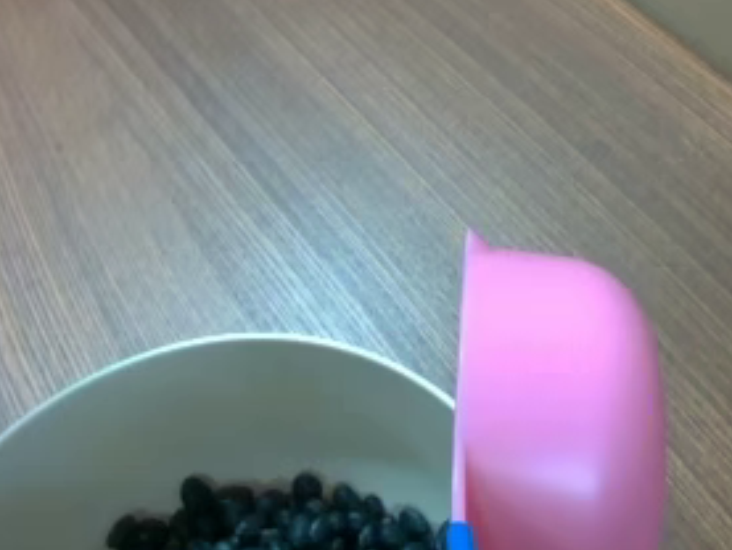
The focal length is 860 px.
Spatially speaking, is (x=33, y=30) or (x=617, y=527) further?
(x=33, y=30)

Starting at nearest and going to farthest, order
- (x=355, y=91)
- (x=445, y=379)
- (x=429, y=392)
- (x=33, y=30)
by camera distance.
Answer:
(x=429, y=392) → (x=445, y=379) → (x=355, y=91) → (x=33, y=30)

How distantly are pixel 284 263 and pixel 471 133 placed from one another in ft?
0.386

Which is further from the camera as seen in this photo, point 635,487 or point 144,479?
point 144,479

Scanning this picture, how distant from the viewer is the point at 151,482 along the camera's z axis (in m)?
0.277

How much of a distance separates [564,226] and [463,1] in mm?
178

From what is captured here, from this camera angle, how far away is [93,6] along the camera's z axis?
53.9 centimetres

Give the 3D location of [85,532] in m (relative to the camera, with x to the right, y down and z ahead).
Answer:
(-0.083, 0.078, 0.269)

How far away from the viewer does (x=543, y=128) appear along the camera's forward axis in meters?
0.429

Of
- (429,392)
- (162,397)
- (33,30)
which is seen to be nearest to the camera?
(429,392)

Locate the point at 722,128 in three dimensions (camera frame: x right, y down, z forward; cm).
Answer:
(18.0, -7.4, 41.4)

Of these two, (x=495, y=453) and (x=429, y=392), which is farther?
(x=429, y=392)

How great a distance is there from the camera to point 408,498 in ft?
0.880

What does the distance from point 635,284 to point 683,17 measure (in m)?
0.178

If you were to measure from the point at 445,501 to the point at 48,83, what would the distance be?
1.168ft

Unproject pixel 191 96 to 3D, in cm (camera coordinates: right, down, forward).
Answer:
(-9.1, -9.5, 47.8)

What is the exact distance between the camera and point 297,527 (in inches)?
10.36

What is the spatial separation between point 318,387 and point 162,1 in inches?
13.85

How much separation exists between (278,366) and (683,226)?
216 millimetres

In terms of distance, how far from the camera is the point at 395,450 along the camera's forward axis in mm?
264

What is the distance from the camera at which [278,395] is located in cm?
26.7

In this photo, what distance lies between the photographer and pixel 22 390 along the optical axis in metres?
0.377

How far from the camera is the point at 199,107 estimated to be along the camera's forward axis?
1.546 feet
